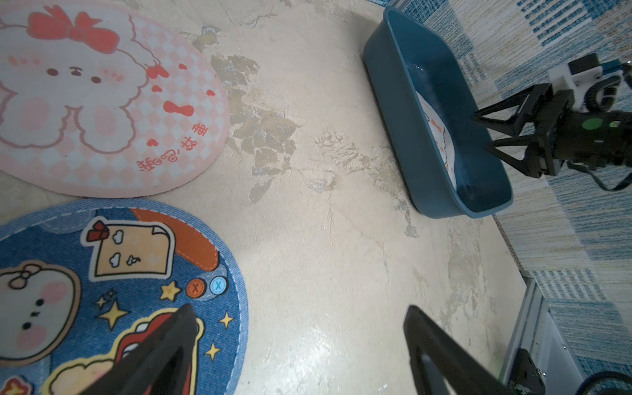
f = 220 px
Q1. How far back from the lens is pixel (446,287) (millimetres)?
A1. 335 mm

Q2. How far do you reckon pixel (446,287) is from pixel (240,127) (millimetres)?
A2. 361 mm

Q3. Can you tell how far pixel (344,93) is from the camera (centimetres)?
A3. 34.6 cm

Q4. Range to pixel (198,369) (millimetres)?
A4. 156 mm

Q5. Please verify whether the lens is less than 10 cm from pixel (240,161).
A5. no

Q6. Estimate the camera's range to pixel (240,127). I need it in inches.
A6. 9.2 in

